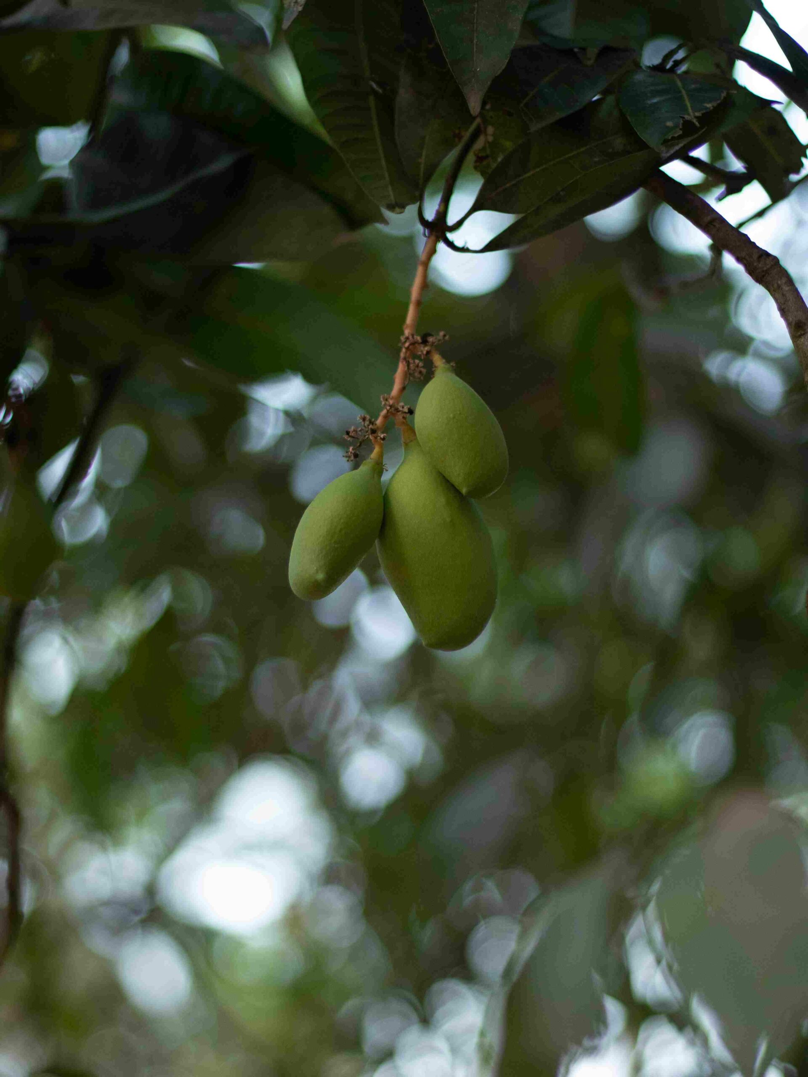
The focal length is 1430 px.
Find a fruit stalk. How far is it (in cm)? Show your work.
Location: (420, 278)
Edges: (375, 446), (475, 120)
Apparent size = √((475 - 375)² + (446 - 120)²) = 341 px
Actual size ≈ 13.5 cm
Distance from the camera = focal length · actual size / apparent size = 1430 · 13.5 / 341 = 56.6 cm
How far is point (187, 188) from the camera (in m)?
0.755
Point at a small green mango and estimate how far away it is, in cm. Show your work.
Location: (435, 553)
Edges: (405, 428), (461, 645)
Apparent size = √((461 - 405)² + (645 - 428)²) = 224 px
Actual size ≈ 8.2 cm
Distance from the camera = focal length · actual size / apparent size = 1430 · 8.2 / 224 = 52.3 cm
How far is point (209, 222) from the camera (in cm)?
76.5
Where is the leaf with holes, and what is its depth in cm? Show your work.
Location: (667, 104)
Edges: (623, 110), (725, 96)
Apparent size = √((725 - 623)² + (110 - 96)²) = 103 px
Actual size ≈ 3.9 cm
Distance from the camera = focal length · actual size / apparent size = 1430 · 3.9 / 103 = 54.1 cm
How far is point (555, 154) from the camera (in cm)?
56.3
